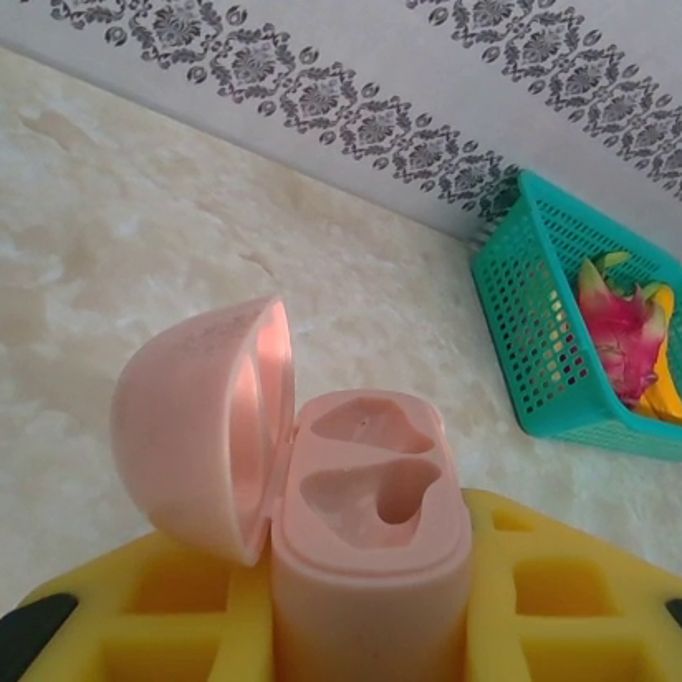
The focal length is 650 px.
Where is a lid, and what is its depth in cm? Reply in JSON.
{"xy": [204, 396], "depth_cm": 7.0}
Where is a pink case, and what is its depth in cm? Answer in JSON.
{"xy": [355, 487], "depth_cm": 8.0}
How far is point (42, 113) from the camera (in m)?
0.41
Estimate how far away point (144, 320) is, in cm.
38.1
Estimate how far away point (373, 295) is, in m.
0.54
